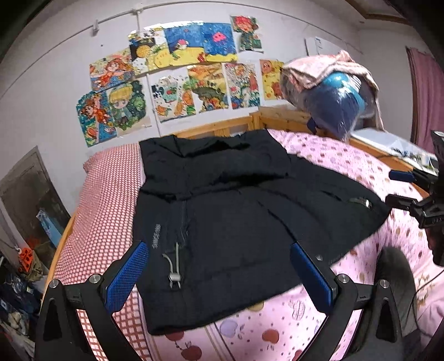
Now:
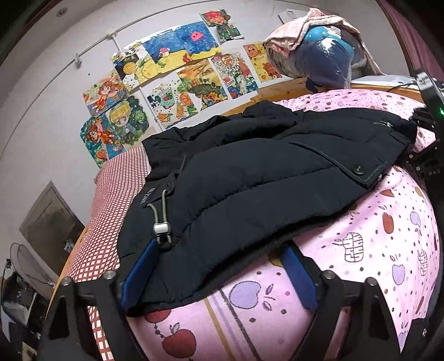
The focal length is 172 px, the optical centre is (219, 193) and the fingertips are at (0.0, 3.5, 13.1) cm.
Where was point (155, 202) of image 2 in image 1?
[170, 255]
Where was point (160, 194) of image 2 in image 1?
[174, 248]
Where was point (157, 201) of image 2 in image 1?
[172, 254]
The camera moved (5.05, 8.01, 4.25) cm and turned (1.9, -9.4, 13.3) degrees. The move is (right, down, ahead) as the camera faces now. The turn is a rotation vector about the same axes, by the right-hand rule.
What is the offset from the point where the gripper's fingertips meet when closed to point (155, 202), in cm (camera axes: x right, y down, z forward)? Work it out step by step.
In image 1: (170, 255)
Lens distortion: too large to triangulate
Depth ≈ 14.4 cm
Right of the camera ≈ -5.6 cm
Down from the camera ≈ 0.8 cm
Offset = (right, down, depth) - fingertips = (-5.6, 0.8, 14.4) - (0.0, 3.5, 13.1) = (-5.6, -2.7, 1.3) cm
Between the fingers? no
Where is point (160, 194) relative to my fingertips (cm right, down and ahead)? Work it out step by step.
In image 1: (174, 248)
Lens distortion: too large to triangulate
Depth ≈ 14.7 cm
Right of the camera ≈ -5.2 cm
Down from the camera ≈ 0.1 cm
Offset = (right, down, depth) - fingertips = (-5.2, 0.1, 14.7) - (0.0, 3.5, 13.1) = (-5.2, -3.4, 1.6) cm
Between the fingers? no
